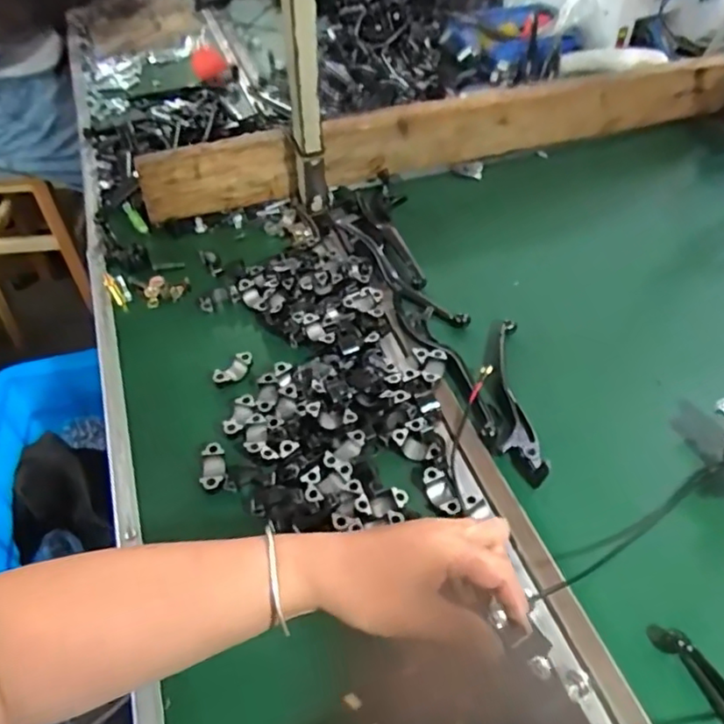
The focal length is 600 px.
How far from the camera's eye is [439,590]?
33.7 centimetres

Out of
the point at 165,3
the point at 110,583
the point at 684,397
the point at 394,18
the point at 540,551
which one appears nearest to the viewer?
the point at 110,583

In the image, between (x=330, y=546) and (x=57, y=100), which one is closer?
(x=330, y=546)

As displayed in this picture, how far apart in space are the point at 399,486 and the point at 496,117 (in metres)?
0.530

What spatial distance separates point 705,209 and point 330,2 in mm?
886

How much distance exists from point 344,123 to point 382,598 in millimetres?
594

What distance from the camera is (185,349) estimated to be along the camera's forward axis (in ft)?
2.029

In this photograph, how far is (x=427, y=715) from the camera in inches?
14.89

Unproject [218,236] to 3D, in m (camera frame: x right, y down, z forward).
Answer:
(-0.178, -0.156, 0.748)

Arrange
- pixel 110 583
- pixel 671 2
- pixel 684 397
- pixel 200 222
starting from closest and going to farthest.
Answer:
pixel 110 583
pixel 684 397
pixel 200 222
pixel 671 2

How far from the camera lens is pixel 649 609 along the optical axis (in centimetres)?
44.0

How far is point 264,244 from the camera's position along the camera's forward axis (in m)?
0.747

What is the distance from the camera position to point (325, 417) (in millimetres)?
526

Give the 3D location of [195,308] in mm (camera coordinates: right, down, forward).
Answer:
(-182, -58, 659)

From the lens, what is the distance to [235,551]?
1.166 ft

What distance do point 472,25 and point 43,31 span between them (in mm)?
823

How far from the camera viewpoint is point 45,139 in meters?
1.240

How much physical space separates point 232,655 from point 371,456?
184mm

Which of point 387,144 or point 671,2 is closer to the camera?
point 387,144

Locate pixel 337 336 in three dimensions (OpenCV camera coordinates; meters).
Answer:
(-0.024, -0.026, 0.598)

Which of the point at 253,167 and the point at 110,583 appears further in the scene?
the point at 253,167

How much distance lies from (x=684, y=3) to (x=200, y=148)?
2.992 ft

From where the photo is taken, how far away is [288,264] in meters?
0.682
